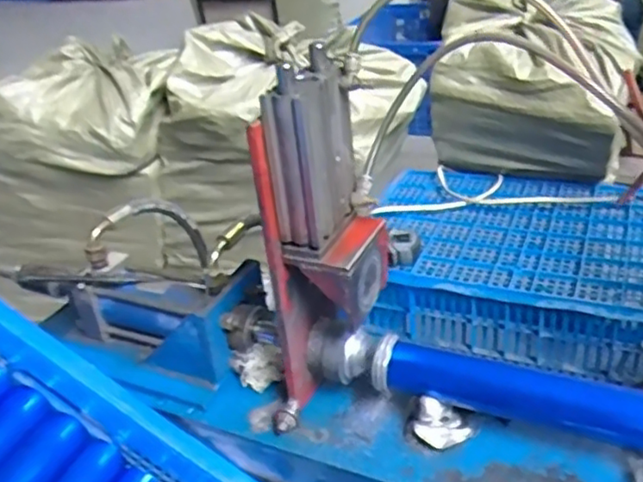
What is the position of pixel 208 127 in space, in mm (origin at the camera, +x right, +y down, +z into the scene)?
(-189, -189, 1070)

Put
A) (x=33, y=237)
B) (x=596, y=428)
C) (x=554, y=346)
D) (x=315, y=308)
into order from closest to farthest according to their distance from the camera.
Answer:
(x=596, y=428), (x=315, y=308), (x=554, y=346), (x=33, y=237)

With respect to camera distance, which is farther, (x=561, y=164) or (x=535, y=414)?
(x=561, y=164)

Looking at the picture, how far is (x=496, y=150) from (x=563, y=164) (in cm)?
13.5

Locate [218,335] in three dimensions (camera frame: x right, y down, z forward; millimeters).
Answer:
(-109, 100, 679)

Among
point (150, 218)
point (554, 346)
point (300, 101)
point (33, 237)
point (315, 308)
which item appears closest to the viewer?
point (300, 101)

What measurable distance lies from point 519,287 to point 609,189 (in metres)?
0.396

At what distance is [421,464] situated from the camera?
0.608 metres

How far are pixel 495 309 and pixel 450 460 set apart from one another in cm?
48.7

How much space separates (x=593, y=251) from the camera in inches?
43.46

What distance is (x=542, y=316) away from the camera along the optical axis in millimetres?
1022

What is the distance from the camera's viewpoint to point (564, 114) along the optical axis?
3.864 feet

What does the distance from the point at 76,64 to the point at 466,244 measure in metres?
0.848

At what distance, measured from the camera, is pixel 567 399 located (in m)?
0.589

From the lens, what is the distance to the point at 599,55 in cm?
115.0

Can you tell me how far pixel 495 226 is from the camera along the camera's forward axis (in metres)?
1.221

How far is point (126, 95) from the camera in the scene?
1.098 m

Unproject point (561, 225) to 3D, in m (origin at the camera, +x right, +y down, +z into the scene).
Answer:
(0.447, -0.030, 1.195)

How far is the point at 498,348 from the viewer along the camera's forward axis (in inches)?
42.51

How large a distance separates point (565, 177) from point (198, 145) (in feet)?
2.505

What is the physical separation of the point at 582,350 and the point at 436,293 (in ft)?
0.807

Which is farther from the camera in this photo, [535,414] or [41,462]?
[41,462]

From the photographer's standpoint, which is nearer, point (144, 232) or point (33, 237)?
point (144, 232)
